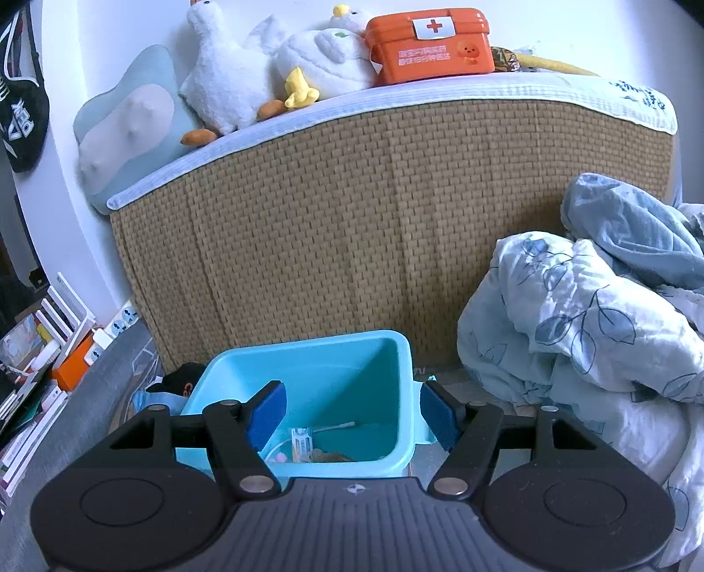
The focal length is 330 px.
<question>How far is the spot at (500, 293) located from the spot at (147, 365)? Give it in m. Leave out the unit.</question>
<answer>0.610</answer>
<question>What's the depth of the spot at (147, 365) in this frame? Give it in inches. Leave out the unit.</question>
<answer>21.1</answer>
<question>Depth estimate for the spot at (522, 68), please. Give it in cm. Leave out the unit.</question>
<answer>40.8</answer>
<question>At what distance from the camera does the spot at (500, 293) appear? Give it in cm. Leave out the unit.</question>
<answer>36.4</answer>
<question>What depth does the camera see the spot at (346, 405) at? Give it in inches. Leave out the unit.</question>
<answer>17.0</answer>
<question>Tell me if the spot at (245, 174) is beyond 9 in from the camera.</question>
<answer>yes</answer>
